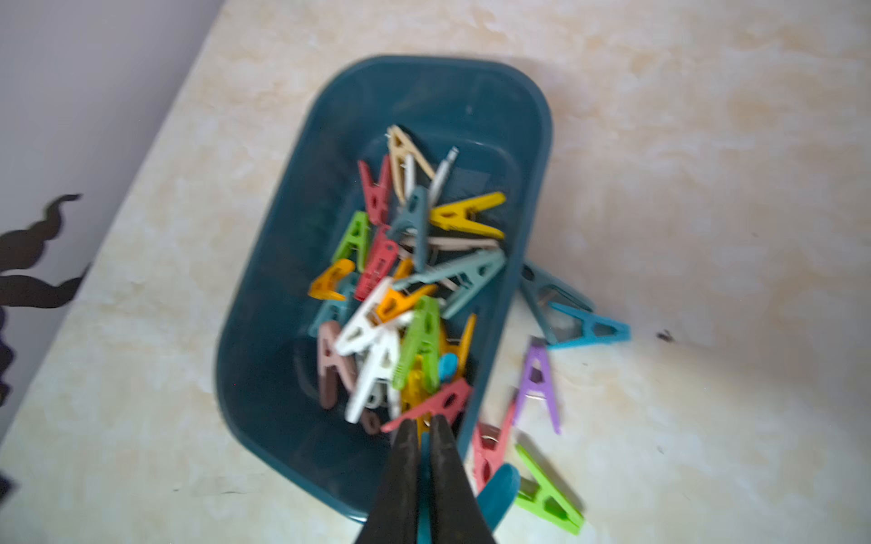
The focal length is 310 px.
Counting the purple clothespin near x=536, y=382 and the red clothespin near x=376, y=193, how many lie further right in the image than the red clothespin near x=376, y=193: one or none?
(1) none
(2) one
2
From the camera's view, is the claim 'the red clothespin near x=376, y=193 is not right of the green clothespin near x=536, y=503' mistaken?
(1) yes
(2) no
2
